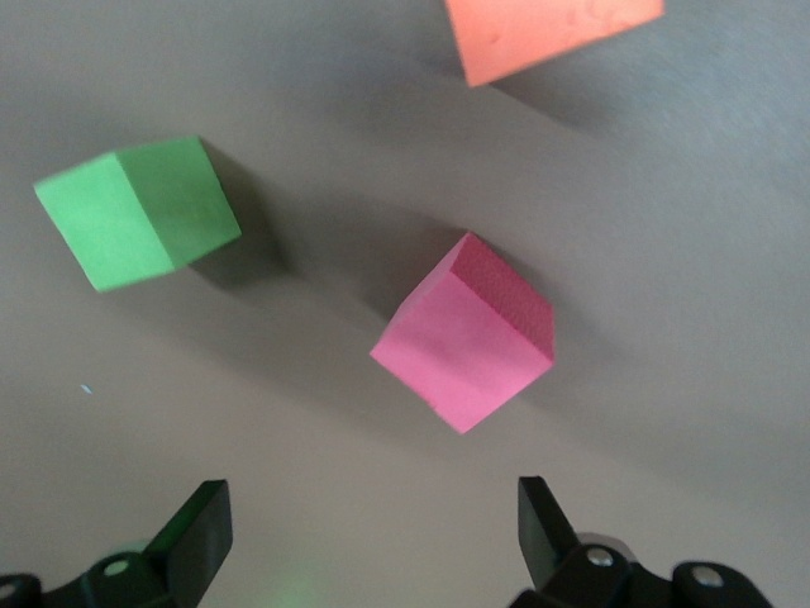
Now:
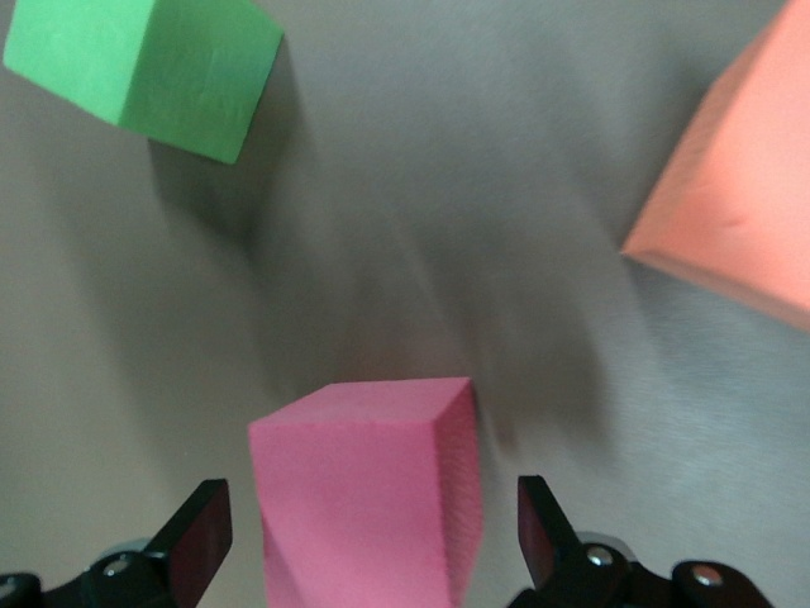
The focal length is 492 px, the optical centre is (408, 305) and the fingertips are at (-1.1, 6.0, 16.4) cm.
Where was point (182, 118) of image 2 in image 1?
[196, 235]
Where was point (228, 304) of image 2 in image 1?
[310, 311]
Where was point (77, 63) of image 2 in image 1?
[128, 256]
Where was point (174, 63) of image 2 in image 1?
[168, 211]
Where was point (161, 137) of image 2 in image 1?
[195, 256]
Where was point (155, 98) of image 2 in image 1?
[176, 238]
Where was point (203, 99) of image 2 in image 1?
[196, 215]
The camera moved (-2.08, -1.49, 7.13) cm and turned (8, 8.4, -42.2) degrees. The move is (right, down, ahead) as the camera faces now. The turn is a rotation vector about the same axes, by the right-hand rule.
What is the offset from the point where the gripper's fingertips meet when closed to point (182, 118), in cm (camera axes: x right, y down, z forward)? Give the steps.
Match in image 1: (196, 235)
Lens distortion: small
Without the rotation = (196, 235) rotated by (-8, -8.4, 42.2) degrees = (203, 142)
Disparity in y = 142 - 118 = 24 px
Pixels from centre = 142 - 305 = -163 px
Depth = (focal length * move down - pixels from centre * move ahead) / disparity = (492 * (-1.49) - (-163) * 7.13) / 24 = (-733.08 - (-1162.19)) / 24 = 429.11 / 24 = 17.9 cm
Right of the camera ≈ -8.3 cm
Down from the camera ≈ -6.9 cm
From the fingertips = (right, down, depth) - fingertips = (-8.3, -6.9, 17.9) - (-1.1, 6.0, 16.4) = (-7.2, -12.9, 1.5) cm
If I closed now, would that point be between the fingertips? no
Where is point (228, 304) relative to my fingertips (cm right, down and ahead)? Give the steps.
Match in image 1: (310, 311)
Lens distortion: small
Without the rotation = (310, 311) rotated by (-8, -8.4, 42.2) degrees = (236, 279)
Disparity in y = 279 - 304 = -25 px
Pixels from centre = 279 - 305 = -26 px
Depth = (focal length * move down - pixels from centre * move ahead) / disparity = (492 * (-1.49) - (-26) * 7.13) / (-25) = (-733.08 - (-185.38)) / (-25) = -547.7 / (-25) = 21.9 cm
Right of the camera = (x - centre x) * depth / focal length = (228 - 408) * 21.9 / 492 = -8.0 cm
Down from the camera = (y - centre y) * depth / focal length = (304 - 305) * 21.9 / 492 = 0.0 cm
From the fingertips = (right, down, depth) - fingertips = (-8.0, 0.0, 21.9) - (-1.1, 6.0, 16.4) = (-6.9, -6.0, 5.5) cm
If I closed now, would that point be between the fingertips? no
